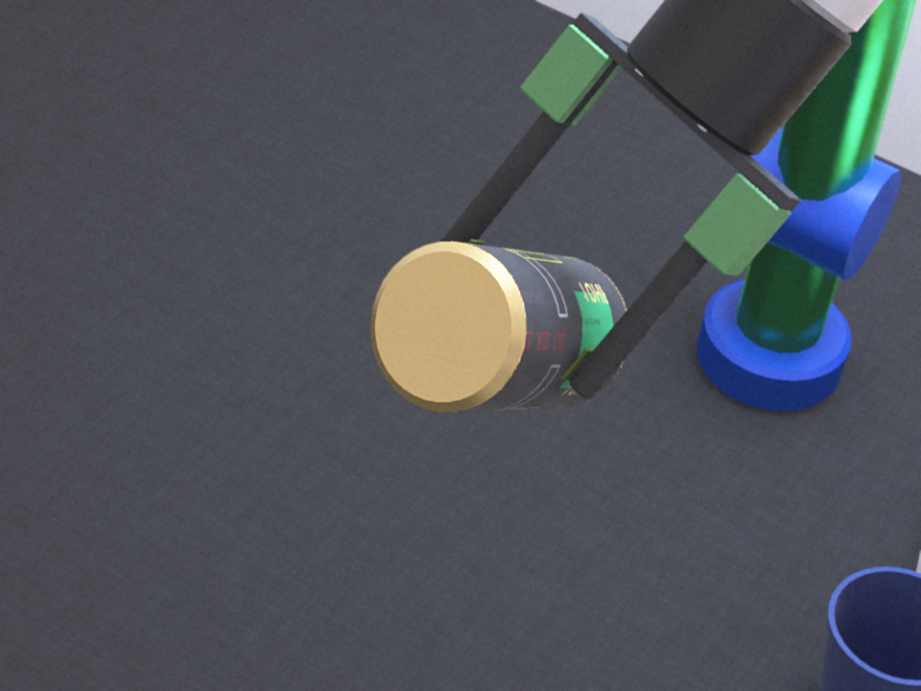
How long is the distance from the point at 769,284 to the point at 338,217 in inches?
11.92

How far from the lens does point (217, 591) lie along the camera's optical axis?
3.758 feet

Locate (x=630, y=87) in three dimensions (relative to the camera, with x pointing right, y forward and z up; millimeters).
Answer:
(124, 1512, 188)

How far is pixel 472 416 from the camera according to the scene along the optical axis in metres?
1.260

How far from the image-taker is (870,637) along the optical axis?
3.698 ft

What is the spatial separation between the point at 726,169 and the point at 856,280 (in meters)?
0.132

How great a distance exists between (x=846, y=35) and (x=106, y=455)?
577 mm

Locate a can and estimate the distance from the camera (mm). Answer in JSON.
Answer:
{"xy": [489, 326], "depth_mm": 787}

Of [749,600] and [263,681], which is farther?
[749,600]

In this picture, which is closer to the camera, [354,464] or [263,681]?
[263,681]

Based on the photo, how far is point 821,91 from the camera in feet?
3.714

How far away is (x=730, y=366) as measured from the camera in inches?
50.18

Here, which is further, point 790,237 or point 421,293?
point 790,237

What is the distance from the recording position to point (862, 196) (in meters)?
1.181

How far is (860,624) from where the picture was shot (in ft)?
3.672

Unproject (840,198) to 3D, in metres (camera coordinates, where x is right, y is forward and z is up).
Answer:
(0.217, 1.183, 0.084)

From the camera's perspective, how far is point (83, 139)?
1.410 m

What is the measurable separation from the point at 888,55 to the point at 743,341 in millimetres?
234
